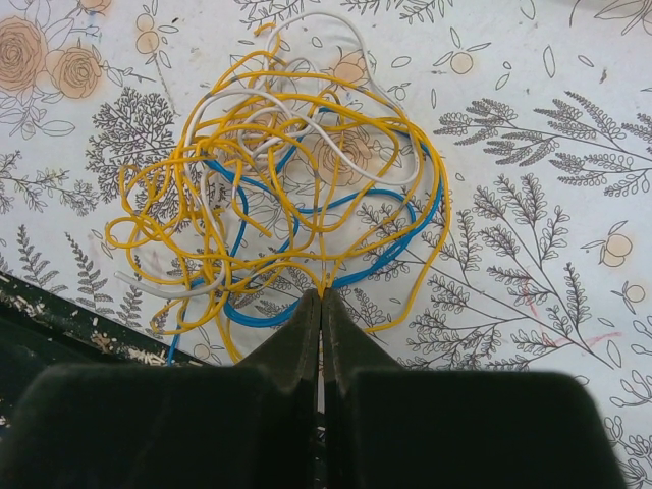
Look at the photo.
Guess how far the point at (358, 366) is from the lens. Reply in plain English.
From the viewpoint of this photo, the point at (358, 366) is 0.080 m away.
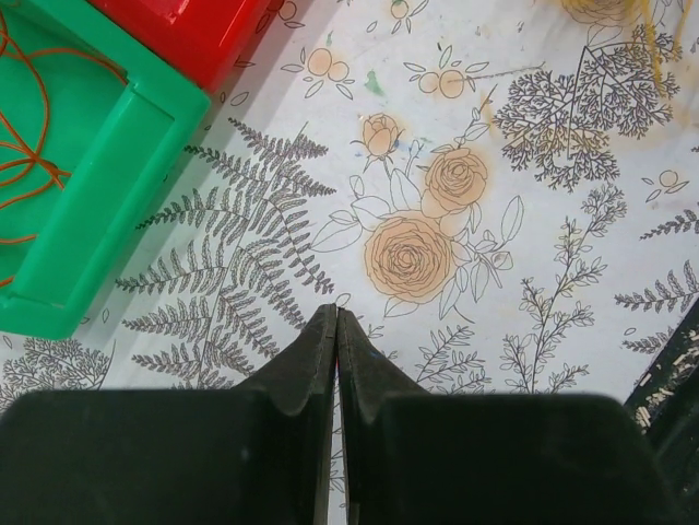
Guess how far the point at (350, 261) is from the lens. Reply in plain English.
From the viewpoint of this photo, the point at (350, 261) is 0.196 m away.
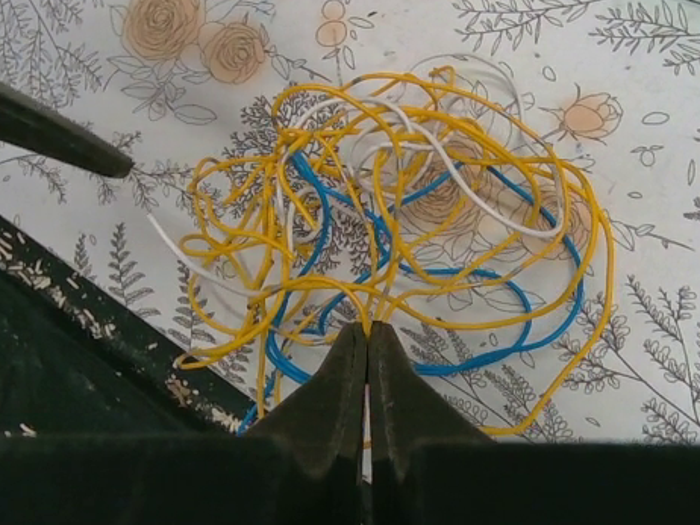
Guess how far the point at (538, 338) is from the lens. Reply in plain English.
From the viewpoint of this photo, the point at (538, 338) is 0.202 m away.
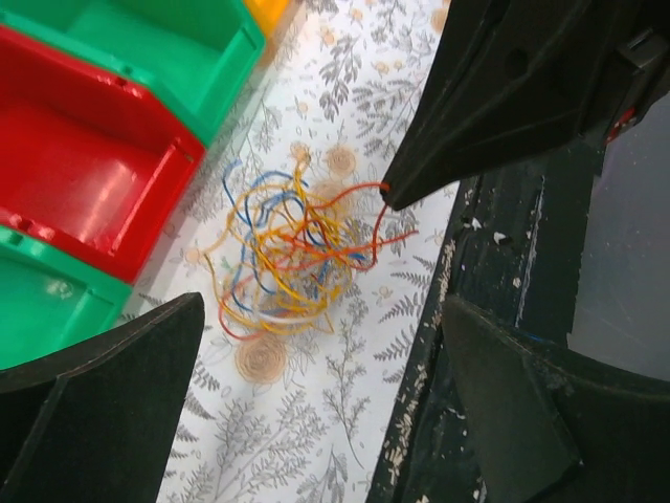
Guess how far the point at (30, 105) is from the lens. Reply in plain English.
From the viewpoint of this photo, the point at (30, 105) is 0.333 m away.
